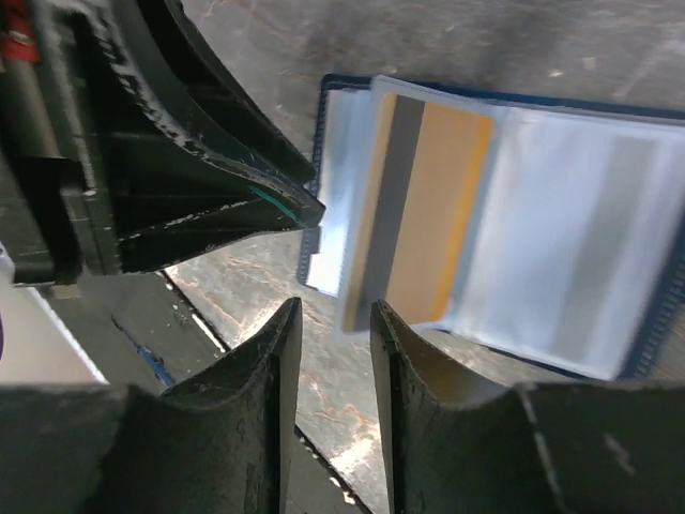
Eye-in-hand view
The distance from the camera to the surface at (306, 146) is 20.6 cm.
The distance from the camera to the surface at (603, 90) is 14.9 cm.
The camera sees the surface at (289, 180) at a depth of 15.3 cm.
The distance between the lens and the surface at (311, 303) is 22.5 cm.
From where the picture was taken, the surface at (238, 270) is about 24.4 cm away.
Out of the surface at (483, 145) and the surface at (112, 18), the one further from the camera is the surface at (483, 145).
